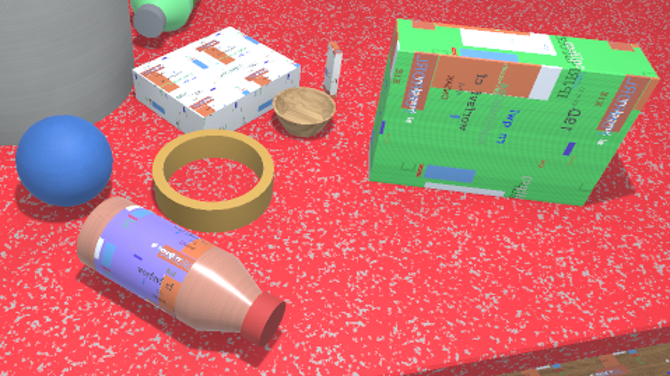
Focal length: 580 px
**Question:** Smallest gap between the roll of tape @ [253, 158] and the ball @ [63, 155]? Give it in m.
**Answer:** 0.03 m

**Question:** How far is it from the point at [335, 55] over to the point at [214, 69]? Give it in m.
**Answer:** 0.11 m

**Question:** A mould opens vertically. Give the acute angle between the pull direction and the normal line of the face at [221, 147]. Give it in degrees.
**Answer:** 90 deg

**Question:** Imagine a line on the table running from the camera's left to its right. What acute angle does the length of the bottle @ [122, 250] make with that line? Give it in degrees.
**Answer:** 27 deg

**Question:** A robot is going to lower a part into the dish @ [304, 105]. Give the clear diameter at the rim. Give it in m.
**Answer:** 0.05 m

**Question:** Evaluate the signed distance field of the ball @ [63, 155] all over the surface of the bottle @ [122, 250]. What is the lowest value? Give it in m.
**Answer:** 0.03 m

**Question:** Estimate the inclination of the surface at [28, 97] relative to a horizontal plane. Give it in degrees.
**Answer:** 88 deg

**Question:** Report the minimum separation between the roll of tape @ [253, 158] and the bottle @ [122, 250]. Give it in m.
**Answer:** 0.02 m

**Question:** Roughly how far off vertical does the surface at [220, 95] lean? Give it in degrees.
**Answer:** 90 deg

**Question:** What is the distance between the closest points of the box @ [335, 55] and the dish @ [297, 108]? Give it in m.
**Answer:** 0.02 m

